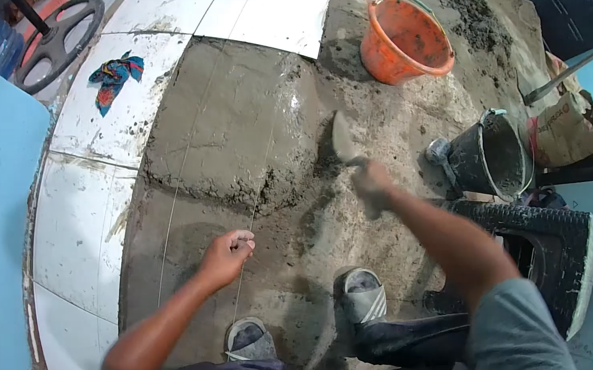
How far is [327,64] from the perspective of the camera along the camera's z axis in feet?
2.161

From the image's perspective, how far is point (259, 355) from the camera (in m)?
0.474

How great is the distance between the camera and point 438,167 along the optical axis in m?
0.709

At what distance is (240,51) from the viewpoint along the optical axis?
1.881 ft

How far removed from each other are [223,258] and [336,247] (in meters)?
0.311

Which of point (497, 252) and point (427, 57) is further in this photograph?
point (427, 57)

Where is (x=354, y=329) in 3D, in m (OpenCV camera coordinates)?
(0.160, 0.381, 0.563)

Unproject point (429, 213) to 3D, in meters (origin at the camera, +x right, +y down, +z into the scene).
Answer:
(0.218, 0.043, 0.359)

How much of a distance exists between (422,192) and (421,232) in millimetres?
342

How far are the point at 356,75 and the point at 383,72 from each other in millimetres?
85

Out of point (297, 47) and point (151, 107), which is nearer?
point (151, 107)

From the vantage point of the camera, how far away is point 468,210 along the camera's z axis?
0.574 meters

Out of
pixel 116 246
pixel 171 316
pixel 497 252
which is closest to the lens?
pixel 497 252

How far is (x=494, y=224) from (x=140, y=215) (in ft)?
2.915

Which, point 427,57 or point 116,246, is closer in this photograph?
point 116,246

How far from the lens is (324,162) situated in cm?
62.1

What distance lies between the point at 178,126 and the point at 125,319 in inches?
20.04

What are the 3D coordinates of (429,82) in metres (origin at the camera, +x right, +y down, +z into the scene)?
(0.474, -0.371, 0.736)

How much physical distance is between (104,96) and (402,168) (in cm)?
84.1

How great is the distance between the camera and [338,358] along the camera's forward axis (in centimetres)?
56.4

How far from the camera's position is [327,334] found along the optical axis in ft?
1.864

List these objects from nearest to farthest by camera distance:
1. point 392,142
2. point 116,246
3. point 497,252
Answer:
point 497,252 < point 116,246 < point 392,142

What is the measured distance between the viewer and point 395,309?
614 mm
